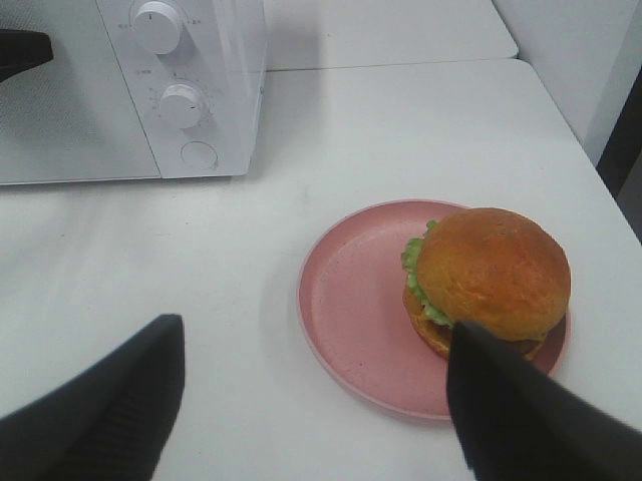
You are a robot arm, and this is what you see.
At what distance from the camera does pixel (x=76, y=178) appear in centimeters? 51.5 centimetres.
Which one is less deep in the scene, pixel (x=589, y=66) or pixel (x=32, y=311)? Pixel (x=32, y=311).
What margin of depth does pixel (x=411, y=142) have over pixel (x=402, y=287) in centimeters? 13.2 centimetres.
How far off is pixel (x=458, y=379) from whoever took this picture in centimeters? 11.5 centimetres.
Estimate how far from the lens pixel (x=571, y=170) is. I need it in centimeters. 51.5 centimetres.
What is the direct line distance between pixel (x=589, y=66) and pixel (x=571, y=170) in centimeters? 11.3 centimetres.
